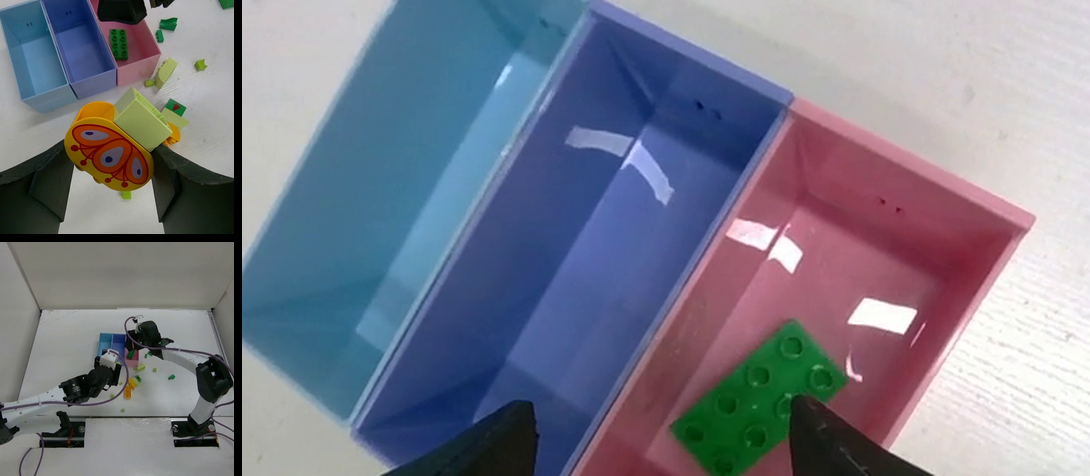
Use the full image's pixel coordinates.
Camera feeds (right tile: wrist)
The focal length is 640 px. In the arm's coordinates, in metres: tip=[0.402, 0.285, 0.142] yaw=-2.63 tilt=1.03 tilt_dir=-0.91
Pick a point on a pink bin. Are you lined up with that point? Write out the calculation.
Pink bin: at (900, 176)
Going straight down, the gripper lands at: (731, 412)
Gap right in the image ≈ 0.060 m
Gap up in the image ≈ 0.066 m
Image right, in the arm's axes = (cos(yaw), sin(yaw)) = (cos(-2.63), sin(-2.63)) = (-0.872, -0.490)
Image up, in the arm's axes = (-sin(yaw), cos(yaw)) = (0.490, -0.872)
Move = gap right × image right + gap up × image up = 0.060 × (-0.872, -0.490) + 0.066 × (0.490, -0.872) = (-0.020, -0.087) m
Target = tip + move = (0.402, 0.285) + (-0.020, -0.087) = (0.382, 0.198) m
Length of the move = √((-0.020)² + (-0.087)²) = 0.089 m
Lined up (within 0.02 m)? 0.089 ≥ 0.02, so no
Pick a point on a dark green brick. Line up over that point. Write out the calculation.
Dark green brick: at (759, 401)
Going straight down, the gripper lands at: (731, 412)
Gap right in the image ≈ 0.011 m
Gap up in the image ≈ 0.004 m
Image right, in the arm's axes = (cos(yaw), sin(yaw)) = (cos(-2.63), sin(-2.63)) = (-0.872, -0.490)
Image up, in the arm's axes = (-sin(yaw), cos(yaw)) = (0.490, -0.872)
Move = gap right × image right + gap up × image up = 0.011 × (-0.872, -0.490) + 0.004 × (0.490, -0.872) = (-0.008, -0.009) m
Target = tip + move = (0.402, 0.285) + (-0.008, -0.009) = (0.394, 0.276) m
Length of the move = √((-0.008)² + (-0.009)²) = 0.012 m
Lined up before the move (within 0.02 m)? 0.012 < 0.02, so yes
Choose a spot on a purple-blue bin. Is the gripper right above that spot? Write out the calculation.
Purple-blue bin: at (585, 228)
Going straight down, the gripper lands at: (731, 412)
Gap right in the image ≈ -0.062 m
Gap up in the image ≈ 0.079 m
Image right, in the arm's axes = (cos(yaw), sin(yaw)) = (cos(-2.63), sin(-2.63)) = (-0.872, -0.490)
Image up, in the arm's axes = (-sin(yaw), cos(yaw)) = (0.490, -0.872)
Move = gap right × image right + gap up × image up = -0.062 × (-0.872, -0.490) + 0.079 × (0.490, -0.872) = (0.093, -0.039) m
Target = tip + move = (0.402, 0.285) + (0.093, -0.039) = (0.495, 0.246) m
Length of the move = √(0.093² + (-0.039)²) = 0.101 m
Lined up (within 0.02 m)? 0.101 ≥ 0.02, so no
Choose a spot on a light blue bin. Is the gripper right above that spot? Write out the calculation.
Light blue bin: at (407, 147)
Going straight down, the gripper lands at: (731, 412)
Gap right in the image ≈ -0.130 m
Gap up in the image ≈ 0.111 m
Image right, in the arm's axes = (cos(yaw), sin(yaw)) = (cos(-2.63), sin(-2.63)) = (-0.872, -0.490)
Image up, in the arm's axes = (-sin(yaw), cos(yaw)) = (0.490, -0.872)
Move = gap right × image right + gap up × image up = -0.130 × (-0.872, -0.490) + 0.111 × (0.490, -0.872) = (0.168, -0.033) m
Target = tip + move = (0.402, 0.285) + (0.168, -0.033) = (0.570, 0.252) m
Length of the move = √(0.168² + (-0.033)²) = 0.171 m
Lined up (within 0.02 m)? 0.171 ≥ 0.02, so no
